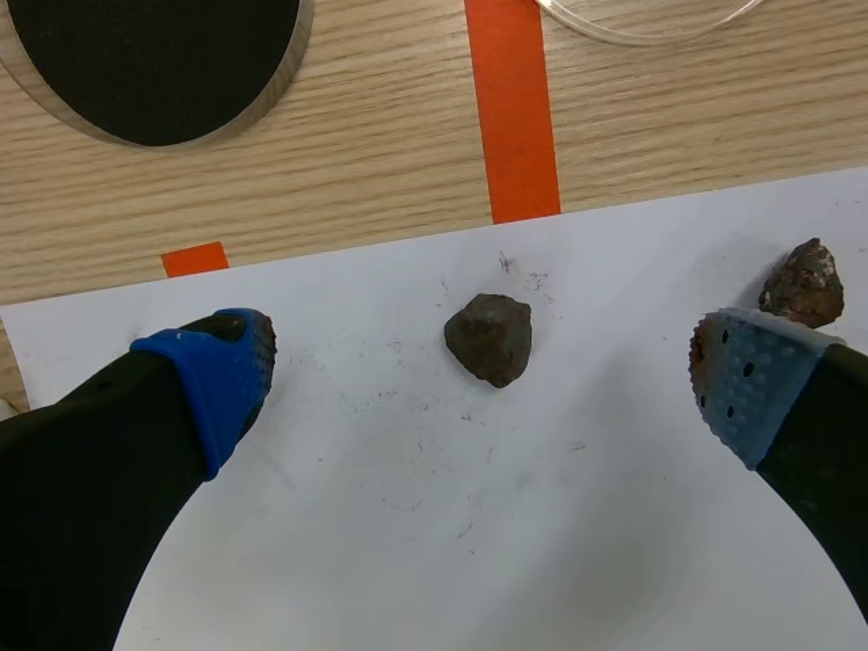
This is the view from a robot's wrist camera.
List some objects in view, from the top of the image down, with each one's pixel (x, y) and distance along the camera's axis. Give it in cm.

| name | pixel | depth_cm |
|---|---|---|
| orange tape strip | [507, 56] | 14.8 |
| black round disc | [141, 72] | 14.8 |
| orange tape strip | [212, 257] | 16.3 |
| brown rock | [807, 289] | 14.0 |
| brown rock | [491, 337] | 14.6 |
| white paper sheet | [381, 497] | 17.9 |

